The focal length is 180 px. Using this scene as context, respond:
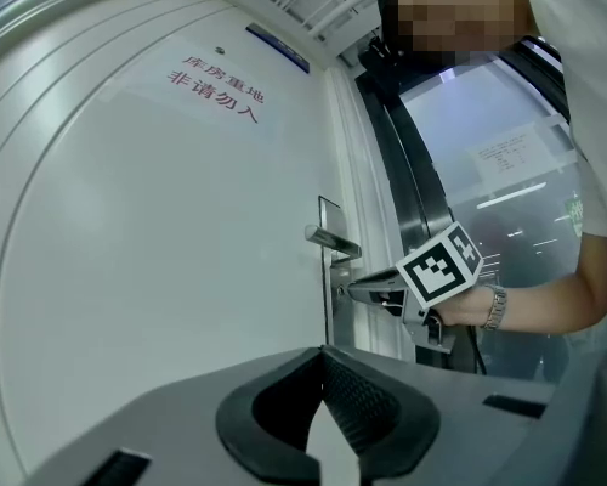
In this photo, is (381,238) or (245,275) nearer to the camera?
(245,275)

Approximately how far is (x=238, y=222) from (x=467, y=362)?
79.1 cm

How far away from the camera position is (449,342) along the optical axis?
0.610 feet

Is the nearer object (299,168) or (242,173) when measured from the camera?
(242,173)

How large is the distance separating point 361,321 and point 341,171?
374 mm

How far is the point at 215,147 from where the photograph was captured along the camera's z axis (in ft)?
0.825

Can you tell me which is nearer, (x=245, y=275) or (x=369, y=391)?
(x=369, y=391)

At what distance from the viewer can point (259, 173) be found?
29.4 centimetres

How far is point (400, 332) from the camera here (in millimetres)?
355

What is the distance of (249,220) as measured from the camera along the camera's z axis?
25.9cm

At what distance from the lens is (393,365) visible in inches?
2.81

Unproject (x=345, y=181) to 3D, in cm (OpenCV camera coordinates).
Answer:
(10.6, -16.0, 45.6)

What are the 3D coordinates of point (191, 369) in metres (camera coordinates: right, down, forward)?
(-0.121, 0.131, 0.152)

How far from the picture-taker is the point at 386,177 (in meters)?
0.689

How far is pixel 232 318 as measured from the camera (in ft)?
0.662

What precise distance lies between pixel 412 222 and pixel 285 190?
539 millimetres

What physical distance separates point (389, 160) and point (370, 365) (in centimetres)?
87.8
